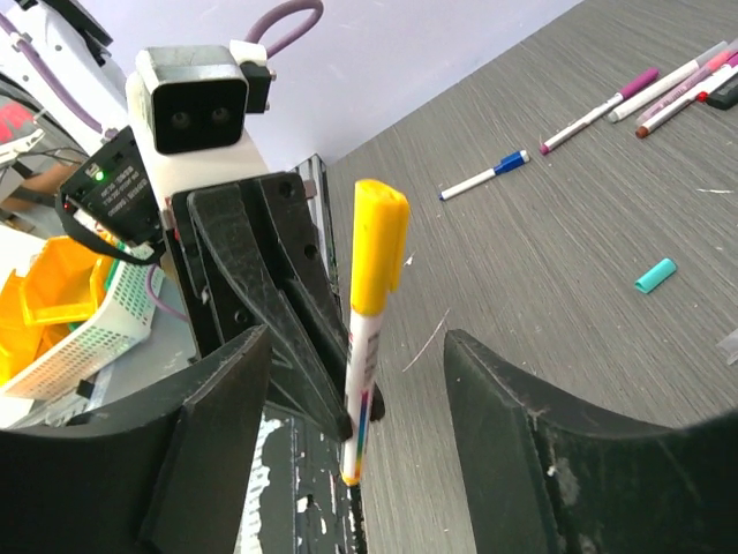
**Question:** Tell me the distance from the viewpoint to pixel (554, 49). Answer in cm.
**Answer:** 63

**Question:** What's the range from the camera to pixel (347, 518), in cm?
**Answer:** 39

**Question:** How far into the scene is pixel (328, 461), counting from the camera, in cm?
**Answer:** 43

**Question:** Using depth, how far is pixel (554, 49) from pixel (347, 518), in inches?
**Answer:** 25

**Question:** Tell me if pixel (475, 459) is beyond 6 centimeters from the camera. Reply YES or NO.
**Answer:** YES.

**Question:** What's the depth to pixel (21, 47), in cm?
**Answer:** 33

